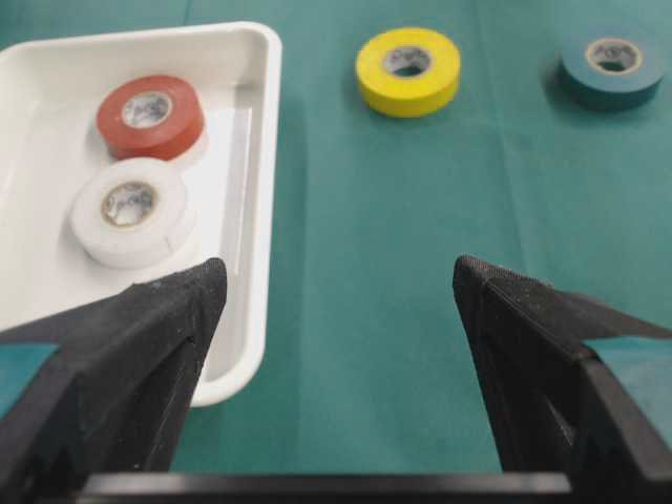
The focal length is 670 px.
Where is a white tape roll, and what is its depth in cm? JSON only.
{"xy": [133, 215], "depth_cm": 44.0}
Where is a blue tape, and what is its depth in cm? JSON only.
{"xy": [612, 67], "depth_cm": 49.1}
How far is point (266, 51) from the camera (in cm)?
49.0
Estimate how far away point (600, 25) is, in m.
0.496
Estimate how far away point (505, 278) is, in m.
0.139
